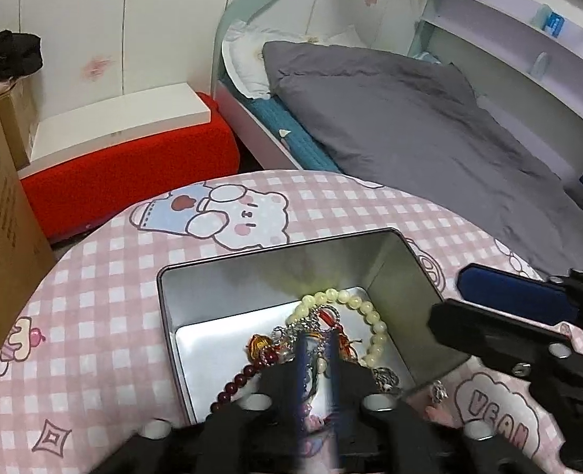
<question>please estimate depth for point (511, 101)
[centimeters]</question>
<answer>About 123.1cm.</answer>
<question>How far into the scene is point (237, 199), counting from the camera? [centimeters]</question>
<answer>27.7cm or so.</answer>
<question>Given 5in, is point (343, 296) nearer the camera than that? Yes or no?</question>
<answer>No</answer>
